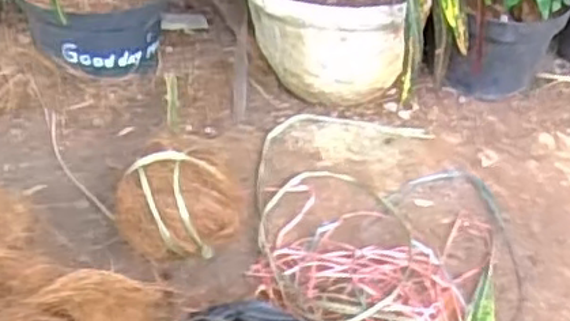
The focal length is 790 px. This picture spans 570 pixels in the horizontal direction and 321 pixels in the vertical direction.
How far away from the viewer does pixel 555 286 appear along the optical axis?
79.6 centimetres

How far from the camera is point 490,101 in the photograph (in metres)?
0.986

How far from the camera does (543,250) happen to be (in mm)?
832

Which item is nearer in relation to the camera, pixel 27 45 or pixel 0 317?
pixel 0 317

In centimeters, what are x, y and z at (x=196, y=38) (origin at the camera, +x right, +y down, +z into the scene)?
(-11.5, -15.9, 105.1)

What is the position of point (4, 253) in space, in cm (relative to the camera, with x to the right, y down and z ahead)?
(-24.5, 8.2, 69.6)

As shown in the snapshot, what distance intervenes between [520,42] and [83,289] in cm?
57.5

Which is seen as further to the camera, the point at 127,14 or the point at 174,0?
the point at 174,0

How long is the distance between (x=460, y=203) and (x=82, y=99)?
0.441 m

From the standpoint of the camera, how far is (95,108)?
0.909 metres

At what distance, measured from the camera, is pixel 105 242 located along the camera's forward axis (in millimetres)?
762

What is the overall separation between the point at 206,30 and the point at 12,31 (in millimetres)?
241

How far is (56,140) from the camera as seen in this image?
2.910 feet

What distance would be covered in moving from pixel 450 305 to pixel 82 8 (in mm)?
520

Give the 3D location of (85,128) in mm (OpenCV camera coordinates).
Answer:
(-224, -35, 898)

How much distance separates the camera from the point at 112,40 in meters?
0.901

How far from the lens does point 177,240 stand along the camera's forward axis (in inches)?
28.44

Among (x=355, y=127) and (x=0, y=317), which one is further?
(x=355, y=127)

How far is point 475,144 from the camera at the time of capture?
93.2 centimetres

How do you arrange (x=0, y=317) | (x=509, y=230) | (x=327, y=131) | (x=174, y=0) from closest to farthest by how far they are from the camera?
1. (x=0, y=317)
2. (x=509, y=230)
3. (x=327, y=131)
4. (x=174, y=0)

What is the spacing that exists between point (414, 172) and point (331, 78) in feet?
0.466

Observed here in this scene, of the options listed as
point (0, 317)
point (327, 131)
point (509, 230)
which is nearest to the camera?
point (0, 317)

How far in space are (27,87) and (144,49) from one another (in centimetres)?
14.1
